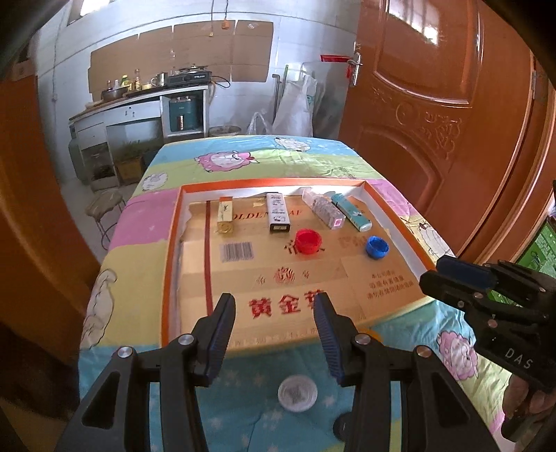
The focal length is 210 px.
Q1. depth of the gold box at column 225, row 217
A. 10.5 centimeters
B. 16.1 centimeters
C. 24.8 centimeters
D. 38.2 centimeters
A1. C

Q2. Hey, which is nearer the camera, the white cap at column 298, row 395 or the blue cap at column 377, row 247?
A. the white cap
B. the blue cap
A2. A

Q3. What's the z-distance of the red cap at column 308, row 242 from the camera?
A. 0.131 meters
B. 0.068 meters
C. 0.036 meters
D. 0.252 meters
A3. D

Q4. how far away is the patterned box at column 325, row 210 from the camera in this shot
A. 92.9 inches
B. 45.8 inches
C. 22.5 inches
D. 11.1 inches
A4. D

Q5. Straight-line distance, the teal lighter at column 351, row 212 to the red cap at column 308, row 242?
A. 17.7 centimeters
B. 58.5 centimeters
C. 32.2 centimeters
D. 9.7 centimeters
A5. D

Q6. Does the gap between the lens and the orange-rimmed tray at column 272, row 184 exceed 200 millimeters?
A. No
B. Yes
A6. B

